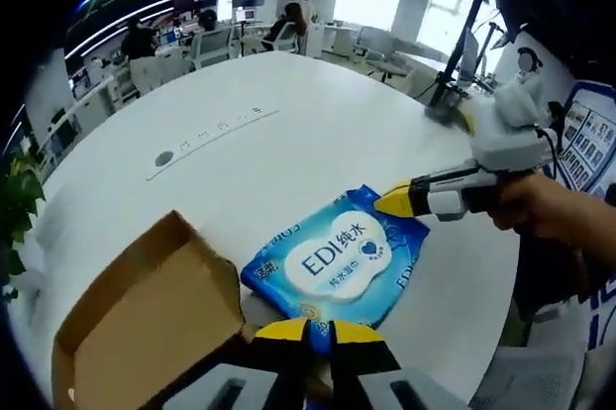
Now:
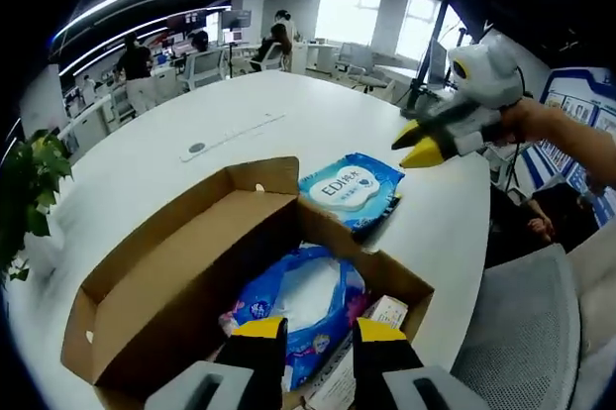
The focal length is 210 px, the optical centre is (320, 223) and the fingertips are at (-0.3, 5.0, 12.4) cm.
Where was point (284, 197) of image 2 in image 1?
[227, 317]
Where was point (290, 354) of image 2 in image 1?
out of view
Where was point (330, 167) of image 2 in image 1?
[321, 214]
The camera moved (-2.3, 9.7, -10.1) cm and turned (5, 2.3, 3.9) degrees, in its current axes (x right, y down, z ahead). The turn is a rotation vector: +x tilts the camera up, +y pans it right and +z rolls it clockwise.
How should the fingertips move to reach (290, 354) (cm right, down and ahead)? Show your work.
Match in image 1: out of view, so can't triangulate
Depth by eye ≈ 15.2 cm
Right of the camera ≈ -2.6 cm
Down from the camera ≈ 11.1 cm
From the fingertips = (right, down, depth) − fingertips = (-2.6, 11.1, 15.2) − (-0.3, 5.0, 12.4) = (-2.3, 6.1, 2.8) cm
Between the fingers? no
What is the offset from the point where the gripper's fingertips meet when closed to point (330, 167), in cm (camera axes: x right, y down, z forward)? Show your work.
Match in image 1: (321, 214)
Lens distortion: small
Corrected for the turn = (321, 214) rotated by (-5, -2.3, -3.9) degrees = (313, 233)
Disparity in y = 233 − 167 = 66 px
Pixels from centre = 233 − 223 = 10 px
Depth = (focal length × move down − pixels from centre × move ahead) ÷ disparity = (210 × 9.7 − 10 × (-10.1)) ÷ 66 = (2037 − (-101)) ÷ 66 = 2138 ÷ 66 = 32.4 cm
Right of the camera ≈ 1.5 cm
Down from the camera ≈ -8.8 cm
From the fingertips = (right, down, depth) − fingertips = (1.5, -8.8, 32.4) − (-0.3, 5.0, 12.4) = (1.8, -13.8, 20.0) cm
Between the fingers? no
